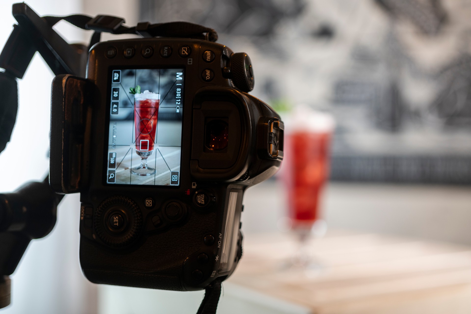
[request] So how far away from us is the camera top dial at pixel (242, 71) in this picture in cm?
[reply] 36.9 centimeters
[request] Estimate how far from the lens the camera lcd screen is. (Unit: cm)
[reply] 37.1 centimeters
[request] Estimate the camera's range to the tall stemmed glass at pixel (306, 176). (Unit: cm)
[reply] 77.1 centimeters
